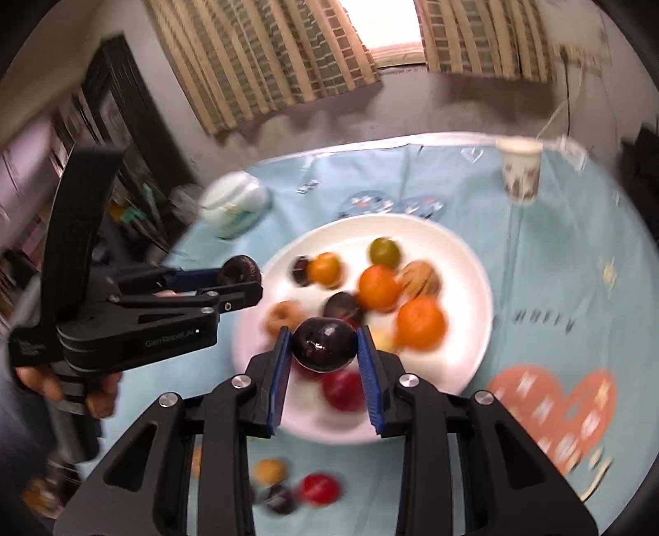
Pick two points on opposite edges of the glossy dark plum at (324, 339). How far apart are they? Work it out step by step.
Actual size ~ 2.7 cm
Edge pixels: (324, 317), (324, 373)
Apparent size = 373 - 317 = 56 px
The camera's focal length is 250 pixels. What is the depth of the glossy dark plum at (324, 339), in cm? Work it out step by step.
Distance = focal length * actual size / apparent size = 250 * 2.7 / 56 = 12.1 cm
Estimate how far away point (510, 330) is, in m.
0.182
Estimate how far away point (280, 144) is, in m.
1.089
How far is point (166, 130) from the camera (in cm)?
115.9
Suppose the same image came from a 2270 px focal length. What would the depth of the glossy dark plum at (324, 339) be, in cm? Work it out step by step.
Distance = focal length * actual size / apparent size = 2270 * 2.7 / 56 = 109.4 cm
